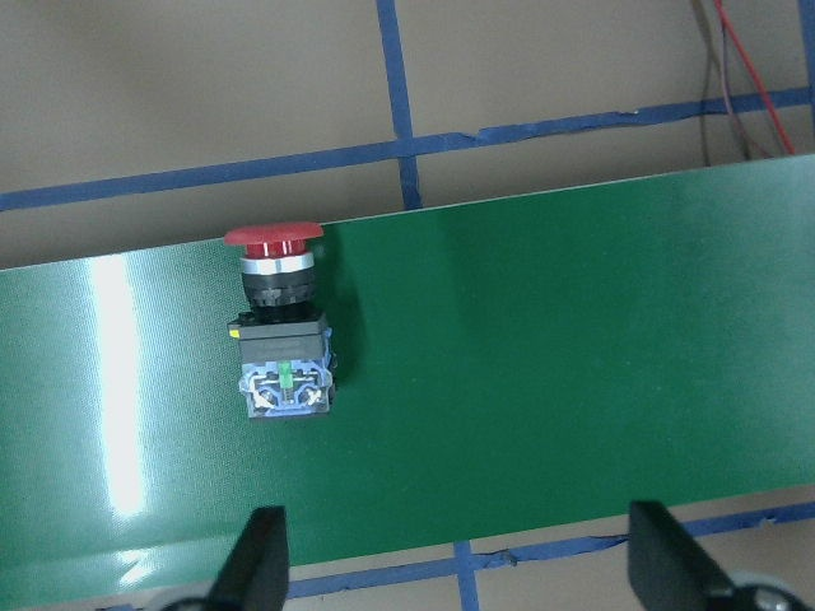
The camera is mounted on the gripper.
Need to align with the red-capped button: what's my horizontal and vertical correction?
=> To aim the arm at the red-capped button, jog it 6.5 centimeters to the left and 7.4 centimeters up.
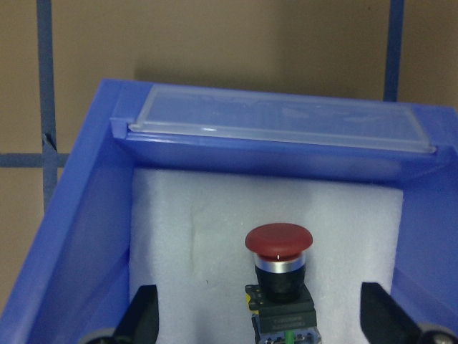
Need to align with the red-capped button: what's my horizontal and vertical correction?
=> To aim the arm at the red-capped button, jog it 1.3 centimeters to the right and 1.8 centimeters up.
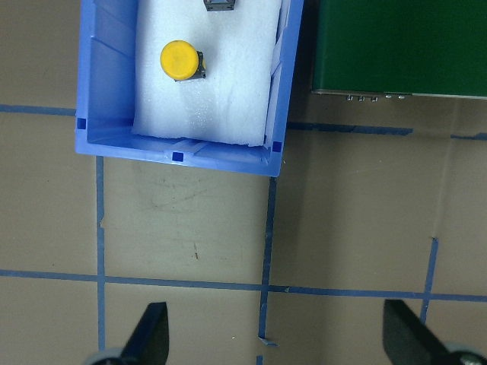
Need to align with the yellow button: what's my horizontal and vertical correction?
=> To aim the arm at the yellow button, jog it 8.0 centimeters to the left and 15.9 centimeters up.
